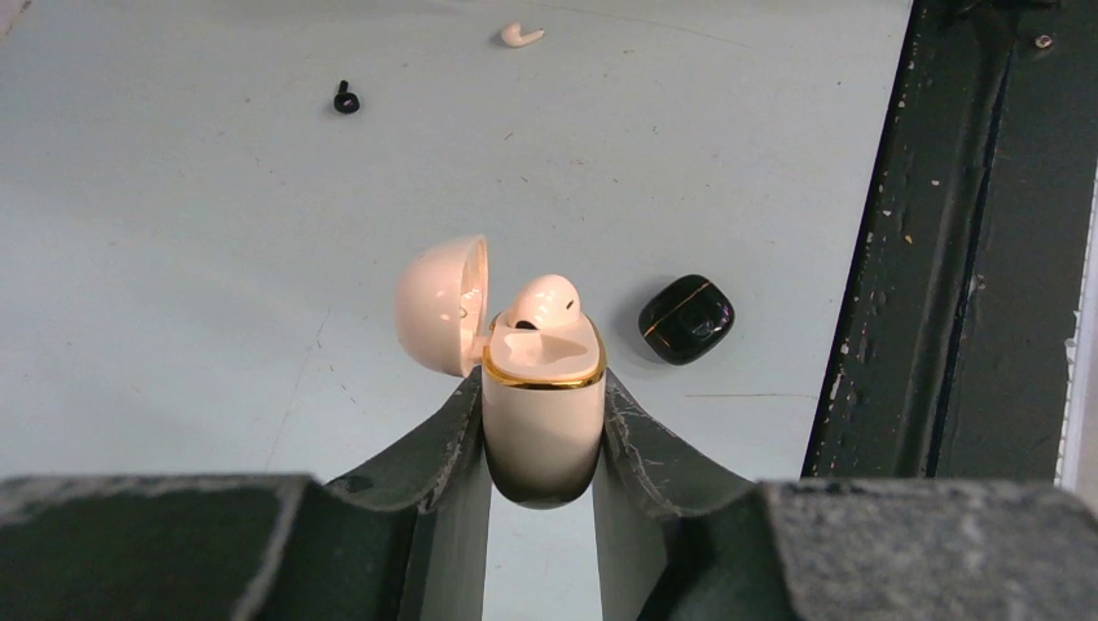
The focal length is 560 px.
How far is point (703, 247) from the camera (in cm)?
35.8
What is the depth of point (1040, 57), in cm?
36.8
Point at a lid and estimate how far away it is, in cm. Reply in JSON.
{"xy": [444, 281], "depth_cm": 9.2}
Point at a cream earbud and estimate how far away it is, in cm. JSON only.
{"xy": [543, 309], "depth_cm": 11.7}
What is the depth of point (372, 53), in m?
0.432
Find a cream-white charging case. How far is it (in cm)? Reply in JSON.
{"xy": [543, 365], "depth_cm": 9.7}
